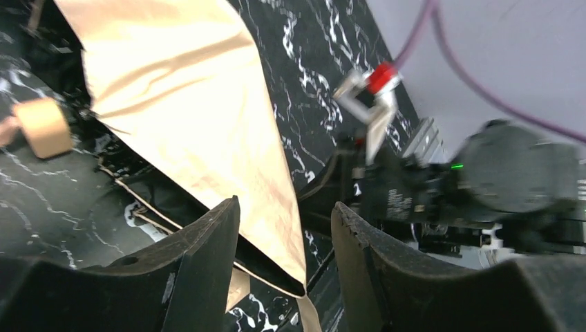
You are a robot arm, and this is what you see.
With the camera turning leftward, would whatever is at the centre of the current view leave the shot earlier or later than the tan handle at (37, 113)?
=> earlier
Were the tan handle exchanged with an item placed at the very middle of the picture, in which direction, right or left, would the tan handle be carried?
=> right
